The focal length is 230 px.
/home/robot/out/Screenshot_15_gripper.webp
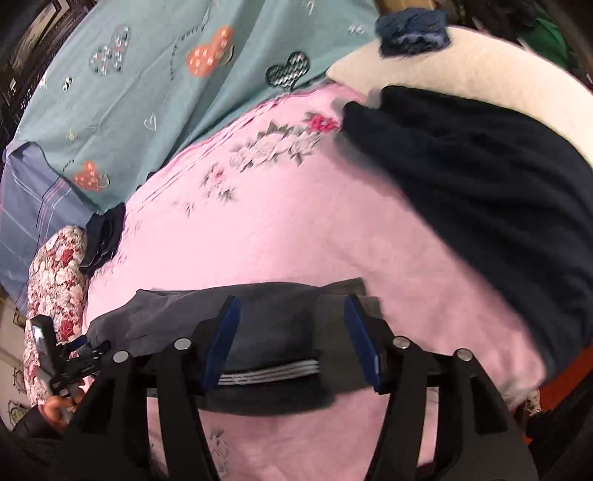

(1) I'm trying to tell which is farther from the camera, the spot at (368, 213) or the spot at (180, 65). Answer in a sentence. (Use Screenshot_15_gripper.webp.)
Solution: Of the spot at (368, 213) and the spot at (180, 65), the one with the larger depth is the spot at (180, 65).
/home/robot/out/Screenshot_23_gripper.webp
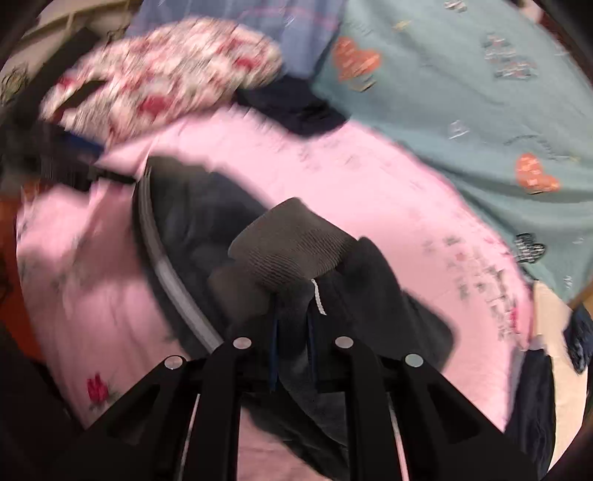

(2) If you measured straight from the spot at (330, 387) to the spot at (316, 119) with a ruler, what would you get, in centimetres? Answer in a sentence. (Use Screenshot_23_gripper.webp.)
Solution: A straight line from the spot at (330, 387) to the spot at (316, 119) would be 57.0cm long.
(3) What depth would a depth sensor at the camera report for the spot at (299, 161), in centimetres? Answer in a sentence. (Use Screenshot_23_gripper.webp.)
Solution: The distance between the lens and the spot at (299, 161) is 42.3cm.
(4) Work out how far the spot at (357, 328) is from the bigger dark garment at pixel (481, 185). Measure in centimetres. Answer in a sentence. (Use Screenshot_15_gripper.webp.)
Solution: The distance from the spot at (357, 328) to the bigger dark garment at pixel (481, 185) is 21.6cm.
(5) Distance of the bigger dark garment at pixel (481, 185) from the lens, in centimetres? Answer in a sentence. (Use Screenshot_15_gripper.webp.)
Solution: The bigger dark garment at pixel (481, 185) has a depth from the camera of 17.6cm.
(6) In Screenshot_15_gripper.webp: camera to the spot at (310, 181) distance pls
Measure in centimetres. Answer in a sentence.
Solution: Measured from the camera, the spot at (310, 181) is 35.7cm away.
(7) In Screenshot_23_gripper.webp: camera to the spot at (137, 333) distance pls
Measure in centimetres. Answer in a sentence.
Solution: The distance between the lens and the spot at (137, 333) is 16.5cm.
